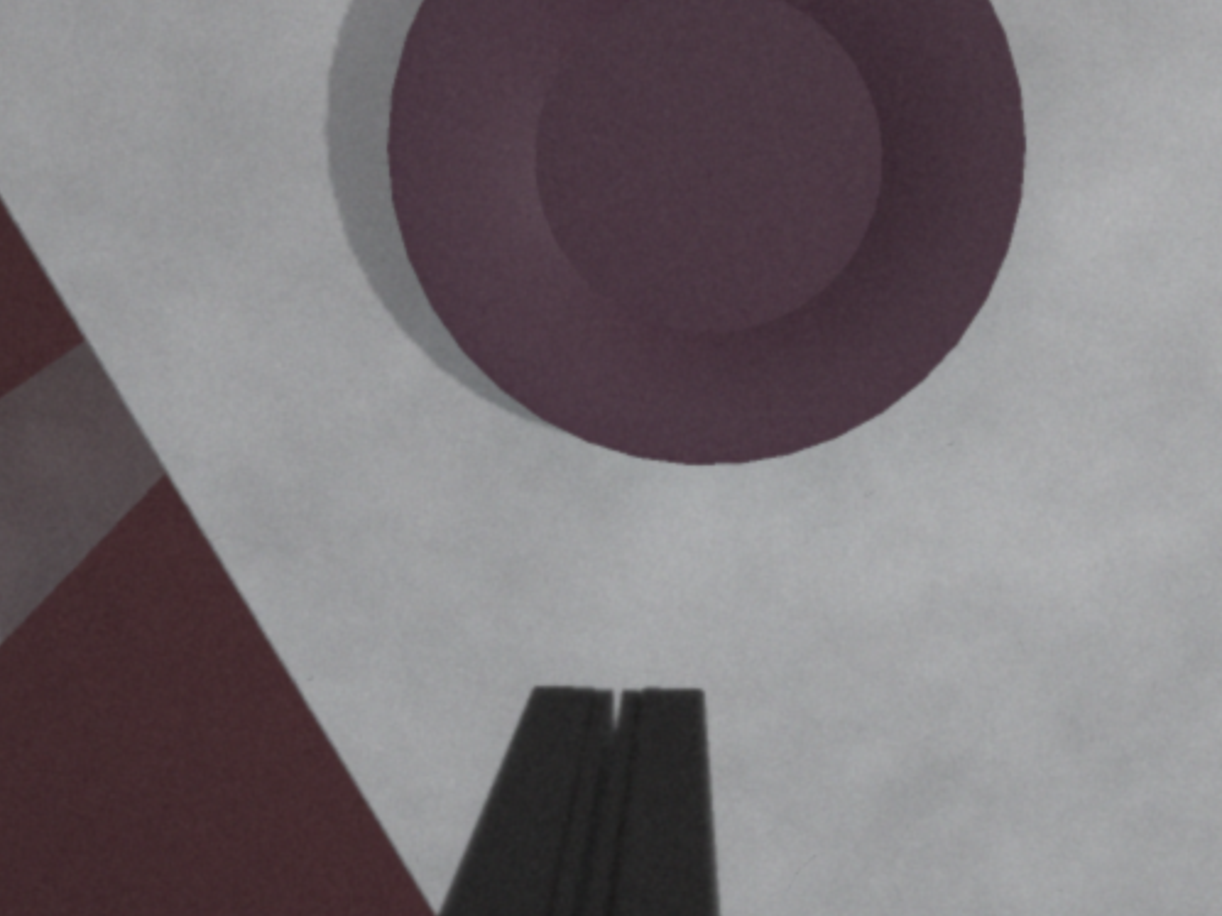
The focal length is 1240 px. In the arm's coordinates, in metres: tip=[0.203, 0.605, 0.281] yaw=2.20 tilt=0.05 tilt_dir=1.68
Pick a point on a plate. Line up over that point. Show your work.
Plate: pixel (706, 145)
Going straight down, the gripper lands at: (660, 203)
Error right in the picture ≈ 0.012 m
Error up in the picture ≈ 0.015 m
Picture right, in the arm's axes = (cos(yaw), sin(yaw)) = (cos(2.20), sin(2.20)) = (-0.589, 0.808)
Picture up, in the arm's axes = (-sin(yaw), cos(yaw)) = (-0.808, -0.589)
Move = error right · picture right + error up · picture up = 0.012 · (-0.589, 0.808) + 0.015 · (-0.808, -0.589) = (-0.019, 0.001) m
Goal = tip + move = (0.203, 0.605) + (-0.019, 0.001) = (0.184, 0.606) m
Distance to move = √((-0.019)² + 0.001²) = 0.019 m
Lined up before moving (within 0.02 m)? 0.019 < 0.02, so yes
